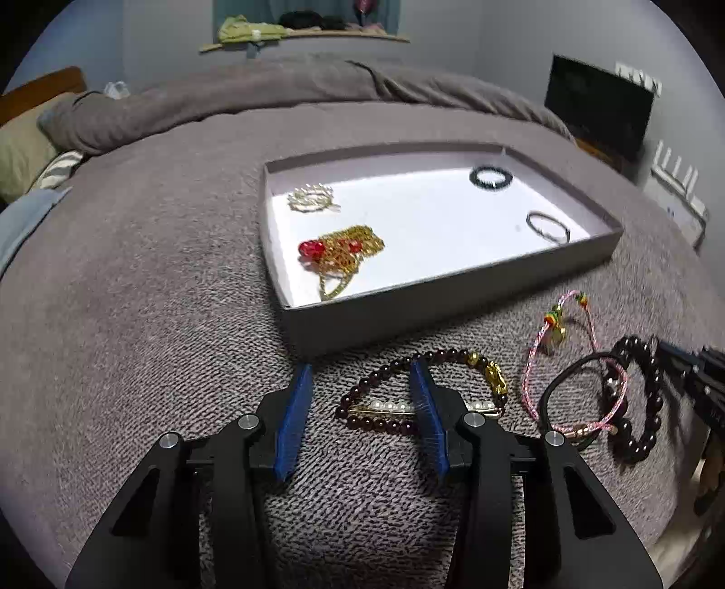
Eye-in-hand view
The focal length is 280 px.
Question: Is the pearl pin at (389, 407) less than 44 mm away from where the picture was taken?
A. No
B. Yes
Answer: A

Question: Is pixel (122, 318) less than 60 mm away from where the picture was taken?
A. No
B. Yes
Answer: A

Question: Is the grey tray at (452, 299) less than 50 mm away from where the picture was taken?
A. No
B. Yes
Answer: A

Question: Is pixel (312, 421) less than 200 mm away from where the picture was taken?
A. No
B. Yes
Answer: B

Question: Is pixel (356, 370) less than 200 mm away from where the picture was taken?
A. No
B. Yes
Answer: B

